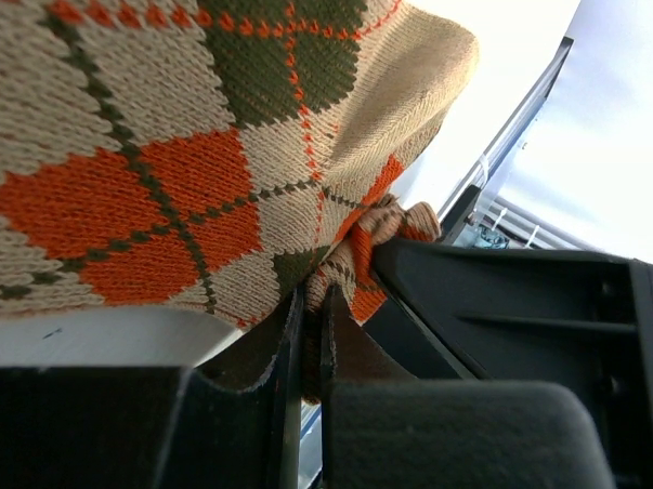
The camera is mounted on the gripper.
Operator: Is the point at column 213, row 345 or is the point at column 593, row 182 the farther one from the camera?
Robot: The point at column 593, row 182.
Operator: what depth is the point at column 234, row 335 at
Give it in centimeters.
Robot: 13.4 cm.
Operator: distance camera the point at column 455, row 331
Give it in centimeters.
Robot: 13.4 cm.
